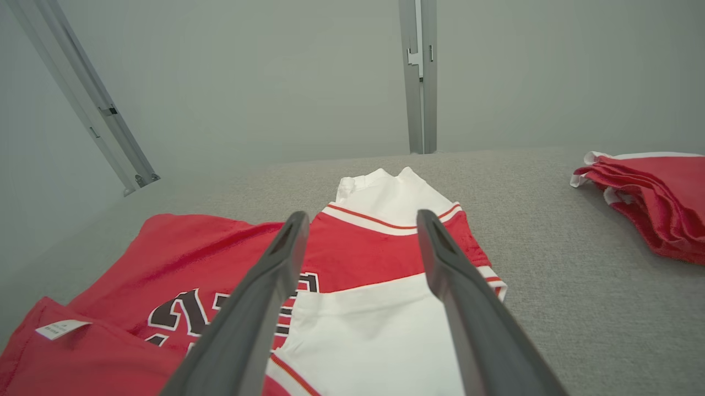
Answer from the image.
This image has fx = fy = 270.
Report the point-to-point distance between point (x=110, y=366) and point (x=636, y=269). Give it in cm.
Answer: 42.2 cm.
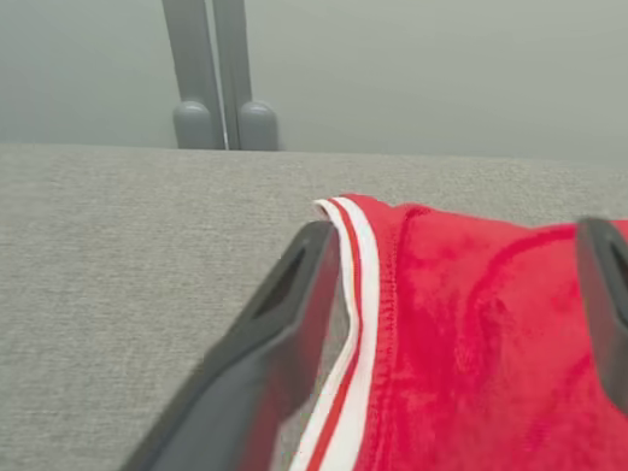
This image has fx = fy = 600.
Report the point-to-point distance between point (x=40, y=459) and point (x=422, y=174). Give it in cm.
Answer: 24.5 cm.
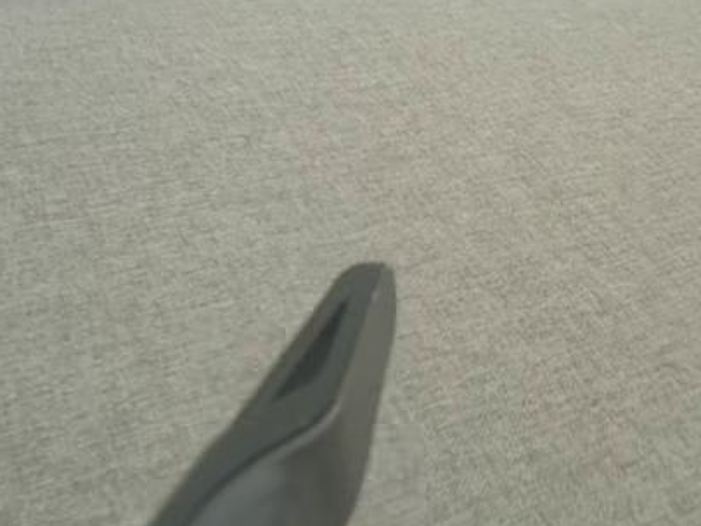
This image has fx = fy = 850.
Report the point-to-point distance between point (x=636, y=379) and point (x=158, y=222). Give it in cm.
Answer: 11.1 cm.
